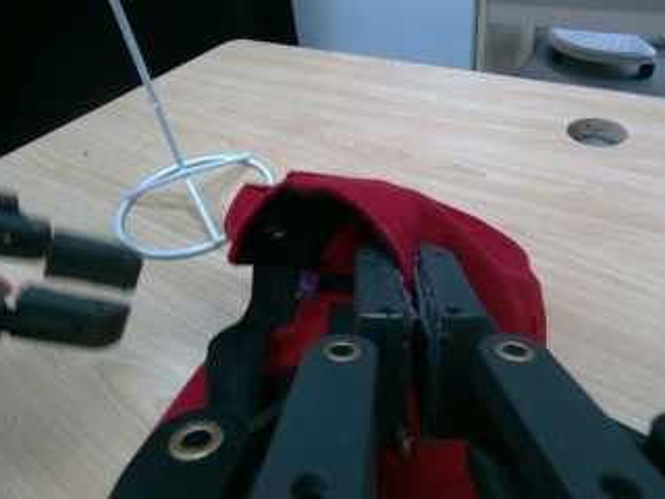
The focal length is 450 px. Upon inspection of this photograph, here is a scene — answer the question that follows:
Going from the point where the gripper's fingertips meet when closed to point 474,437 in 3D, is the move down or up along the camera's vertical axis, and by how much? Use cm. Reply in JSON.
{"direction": "down", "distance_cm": 2.4}

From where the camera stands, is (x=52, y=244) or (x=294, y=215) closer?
(x=294, y=215)

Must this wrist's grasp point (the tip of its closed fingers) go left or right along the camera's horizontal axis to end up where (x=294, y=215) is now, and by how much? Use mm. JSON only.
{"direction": "left", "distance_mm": 29}

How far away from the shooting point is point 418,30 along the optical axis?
4.897 ft

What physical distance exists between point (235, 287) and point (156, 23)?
1392 millimetres

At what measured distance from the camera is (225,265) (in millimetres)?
336

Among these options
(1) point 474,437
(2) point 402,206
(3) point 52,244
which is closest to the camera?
(1) point 474,437

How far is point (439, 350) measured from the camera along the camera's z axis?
75 mm

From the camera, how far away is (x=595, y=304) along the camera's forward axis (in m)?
0.260

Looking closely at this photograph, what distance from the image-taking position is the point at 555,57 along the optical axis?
1.751 metres

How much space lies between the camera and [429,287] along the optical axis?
0.086 m

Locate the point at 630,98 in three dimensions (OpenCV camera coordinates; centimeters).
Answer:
(29.0, -14.7, 41.8)

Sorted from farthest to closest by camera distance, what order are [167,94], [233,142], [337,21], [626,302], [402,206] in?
[337,21], [167,94], [233,142], [626,302], [402,206]

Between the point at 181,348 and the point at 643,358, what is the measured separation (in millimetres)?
266

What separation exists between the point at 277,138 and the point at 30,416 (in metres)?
0.307

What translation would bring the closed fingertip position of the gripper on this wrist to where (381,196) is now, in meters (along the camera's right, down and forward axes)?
(-0.003, -0.021, 0.009)

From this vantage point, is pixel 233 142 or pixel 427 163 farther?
pixel 233 142

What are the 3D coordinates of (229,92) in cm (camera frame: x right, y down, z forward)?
(-12.6, -19.3, 56.5)

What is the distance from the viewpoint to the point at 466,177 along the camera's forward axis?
0.367 meters

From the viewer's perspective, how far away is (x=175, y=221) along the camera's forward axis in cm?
38.5

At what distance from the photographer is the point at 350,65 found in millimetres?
575

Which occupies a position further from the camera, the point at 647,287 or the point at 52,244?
the point at 647,287

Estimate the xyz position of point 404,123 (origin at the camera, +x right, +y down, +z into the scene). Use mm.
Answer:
(72, -125, 447)

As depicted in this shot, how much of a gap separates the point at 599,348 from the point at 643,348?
0.023m

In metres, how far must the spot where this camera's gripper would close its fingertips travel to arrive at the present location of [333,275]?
0.044

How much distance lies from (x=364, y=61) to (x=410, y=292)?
54.5 cm

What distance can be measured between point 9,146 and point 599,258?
54.50 inches
